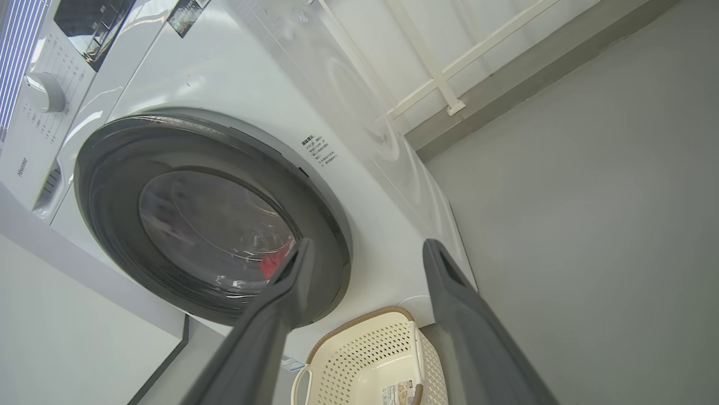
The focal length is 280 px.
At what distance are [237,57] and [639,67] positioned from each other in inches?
40.94

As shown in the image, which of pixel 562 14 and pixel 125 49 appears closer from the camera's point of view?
pixel 125 49

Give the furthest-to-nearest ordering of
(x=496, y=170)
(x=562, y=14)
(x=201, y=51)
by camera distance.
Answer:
(x=562, y=14) > (x=496, y=170) > (x=201, y=51)

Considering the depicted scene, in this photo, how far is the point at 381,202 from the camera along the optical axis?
426mm

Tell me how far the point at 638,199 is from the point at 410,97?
0.83m

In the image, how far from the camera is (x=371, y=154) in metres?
0.44

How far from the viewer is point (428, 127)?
121.0 centimetres

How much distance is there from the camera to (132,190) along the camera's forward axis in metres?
0.43

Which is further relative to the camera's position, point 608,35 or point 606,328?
point 608,35

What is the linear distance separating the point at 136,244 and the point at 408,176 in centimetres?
53.5

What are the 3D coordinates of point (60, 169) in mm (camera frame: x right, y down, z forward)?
(-501, -51, 441)

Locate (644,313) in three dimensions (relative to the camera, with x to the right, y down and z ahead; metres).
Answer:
(0.428, 0.171, 0.391)

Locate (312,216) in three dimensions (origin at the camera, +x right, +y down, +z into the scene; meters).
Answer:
(-0.067, 0.024, 0.401)

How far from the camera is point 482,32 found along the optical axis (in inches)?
41.84

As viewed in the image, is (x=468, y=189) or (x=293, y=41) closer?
(x=293, y=41)

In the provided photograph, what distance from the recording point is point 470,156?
100.8 cm

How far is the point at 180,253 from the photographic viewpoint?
0.56 m

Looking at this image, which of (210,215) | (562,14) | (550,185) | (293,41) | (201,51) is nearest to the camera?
(201,51)

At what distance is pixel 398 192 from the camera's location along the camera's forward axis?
45.5cm

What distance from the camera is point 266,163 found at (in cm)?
35.0

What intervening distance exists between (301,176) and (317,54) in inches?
9.50

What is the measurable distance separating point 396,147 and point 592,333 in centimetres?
47.4

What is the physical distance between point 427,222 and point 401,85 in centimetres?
85.5
